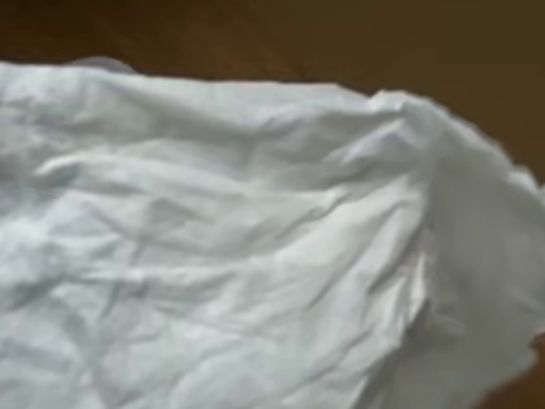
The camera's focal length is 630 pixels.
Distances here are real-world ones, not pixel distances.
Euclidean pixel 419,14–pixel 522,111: 90 mm.
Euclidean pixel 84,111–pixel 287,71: 441 mm.
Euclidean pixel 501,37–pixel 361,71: 115 mm.
